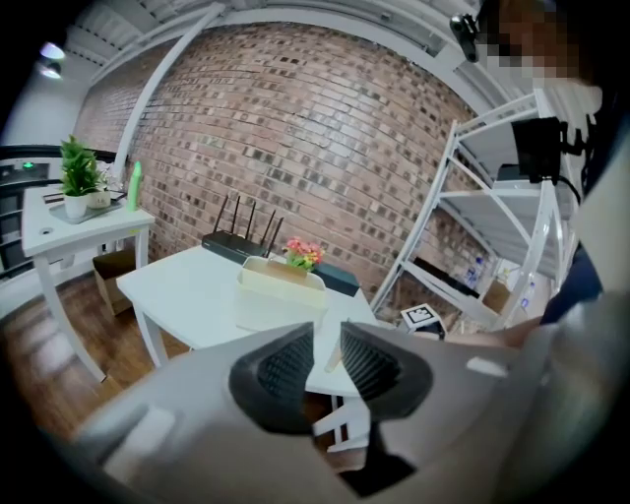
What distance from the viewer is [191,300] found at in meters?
0.283

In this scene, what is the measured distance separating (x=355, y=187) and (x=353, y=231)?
226 millimetres

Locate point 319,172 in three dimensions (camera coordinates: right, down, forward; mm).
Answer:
(6, -385, 683)

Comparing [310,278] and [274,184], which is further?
[274,184]

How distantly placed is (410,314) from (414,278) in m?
0.680

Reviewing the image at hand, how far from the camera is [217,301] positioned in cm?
32.6

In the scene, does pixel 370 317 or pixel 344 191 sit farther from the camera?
pixel 344 191

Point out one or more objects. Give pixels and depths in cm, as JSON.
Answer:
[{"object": "container", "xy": [281, 281], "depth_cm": 32.5}]

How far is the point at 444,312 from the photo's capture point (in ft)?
3.004

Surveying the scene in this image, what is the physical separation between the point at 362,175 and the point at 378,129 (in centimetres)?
28.1

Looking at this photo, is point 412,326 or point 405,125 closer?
point 412,326

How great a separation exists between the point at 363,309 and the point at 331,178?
0.637 m

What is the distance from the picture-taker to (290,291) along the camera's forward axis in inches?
13.23

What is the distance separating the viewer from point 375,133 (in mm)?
625

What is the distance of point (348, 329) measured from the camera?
99 millimetres

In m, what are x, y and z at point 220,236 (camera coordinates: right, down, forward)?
(-0.420, -0.060, 0.568)

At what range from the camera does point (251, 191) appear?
698 mm

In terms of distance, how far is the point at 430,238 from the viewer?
0.759 m
